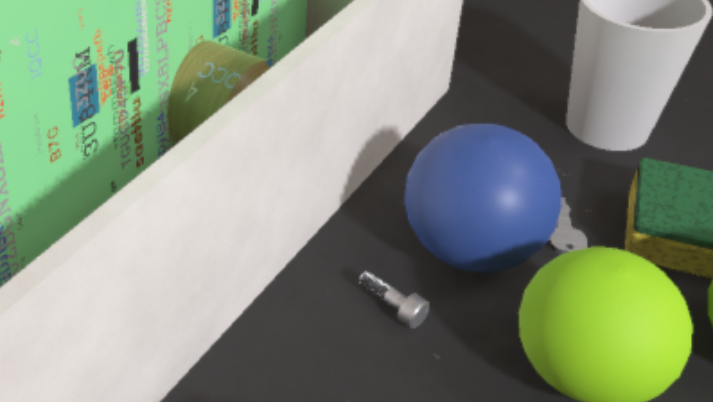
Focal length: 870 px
The key at (566, 234) sits 19.2 in from the camera.
The ball at (606, 327) lies at roughly 14.5 in from the camera.
Pixel (385, 146) and the ball at (606, 327) are 7.6 in apart.
Pixel (387, 289) and the key at (566, 234) sit about 4.4 in from each other.
Of pixel (123, 338) and pixel (115, 146), nearest the camera position is pixel (123, 338).
Between pixel (385, 146) and pixel (17, 250), the object deeper in the scene is pixel (385, 146).
From the lens, pixel (387, 289) is about 17.2 in away.
Along the camera's viewing axis, pixel (336, 201) is 19.2 in out.
